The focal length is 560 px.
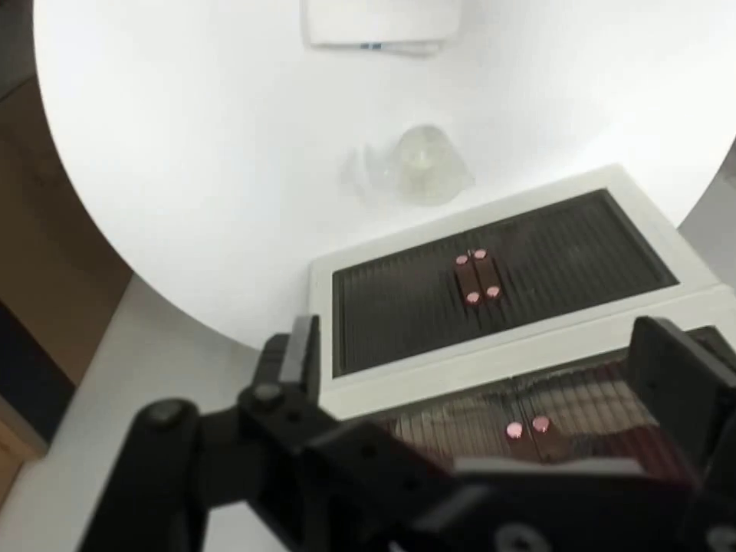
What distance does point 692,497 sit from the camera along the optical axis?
80 mm

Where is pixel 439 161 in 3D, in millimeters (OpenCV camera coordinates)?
(93, -150, 734)

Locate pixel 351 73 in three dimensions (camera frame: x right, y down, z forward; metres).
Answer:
(-0.020, -0.242, 0.671)

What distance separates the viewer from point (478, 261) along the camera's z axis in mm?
706

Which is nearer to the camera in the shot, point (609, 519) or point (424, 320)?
point (609, 519)

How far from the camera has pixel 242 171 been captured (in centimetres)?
74.5

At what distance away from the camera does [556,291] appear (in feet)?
2.040

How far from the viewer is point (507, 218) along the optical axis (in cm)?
74.8

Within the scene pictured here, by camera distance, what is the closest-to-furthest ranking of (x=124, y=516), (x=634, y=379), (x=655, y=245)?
(x=124, y=516)
(x=634, y=379)
(x=655, y=245)

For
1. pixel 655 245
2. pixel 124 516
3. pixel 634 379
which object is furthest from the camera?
pixel 655 245

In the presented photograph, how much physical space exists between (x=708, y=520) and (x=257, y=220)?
2.462 feet

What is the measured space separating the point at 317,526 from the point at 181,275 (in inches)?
31.05

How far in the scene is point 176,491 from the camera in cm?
8.8

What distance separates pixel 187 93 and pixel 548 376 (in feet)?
1.723

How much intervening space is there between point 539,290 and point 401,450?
571mm

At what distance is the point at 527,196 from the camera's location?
769 mm

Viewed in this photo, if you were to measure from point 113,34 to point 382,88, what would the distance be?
313 mm

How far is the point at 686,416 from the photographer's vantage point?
133 mm

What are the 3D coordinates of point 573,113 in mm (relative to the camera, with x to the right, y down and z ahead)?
(257, -204, 706)

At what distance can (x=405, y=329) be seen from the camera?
0.664 metres

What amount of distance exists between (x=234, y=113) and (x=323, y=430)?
2.158ft

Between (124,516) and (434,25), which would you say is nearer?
(124,516)

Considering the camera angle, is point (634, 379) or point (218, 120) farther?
point (218, 120)
